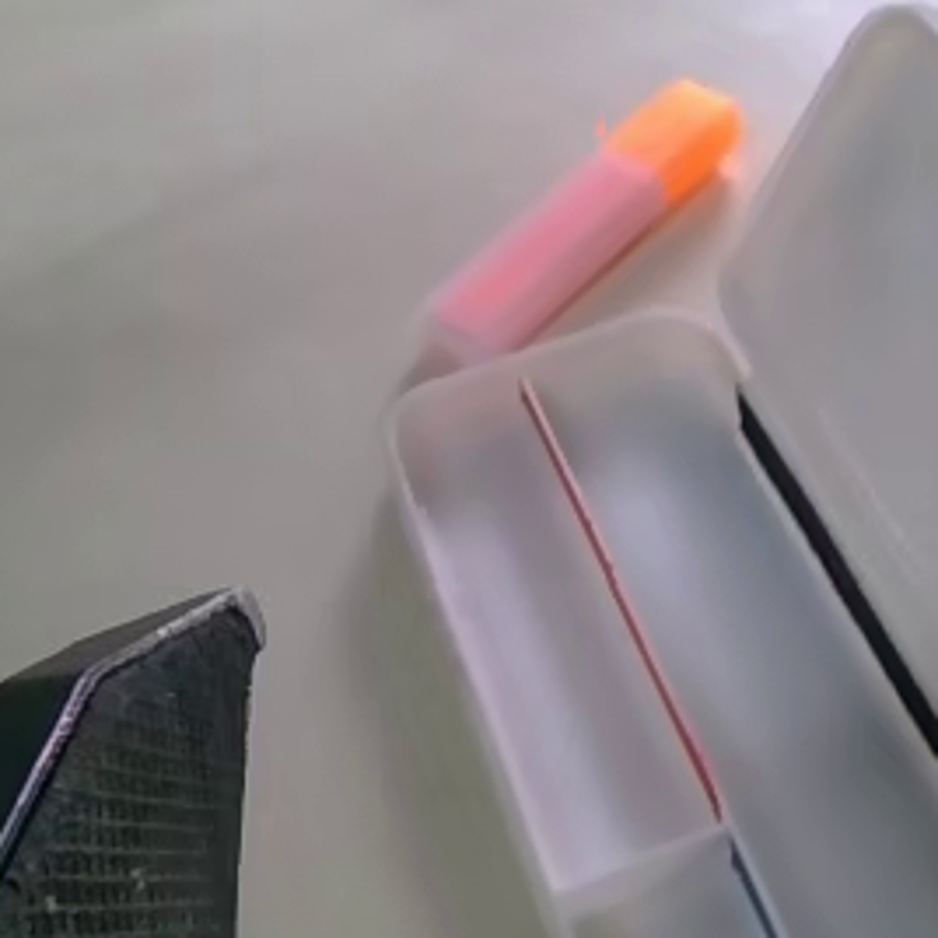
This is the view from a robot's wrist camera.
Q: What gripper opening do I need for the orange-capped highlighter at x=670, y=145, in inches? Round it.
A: 1 inch
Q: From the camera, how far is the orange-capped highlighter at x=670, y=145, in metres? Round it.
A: 0.38 metres
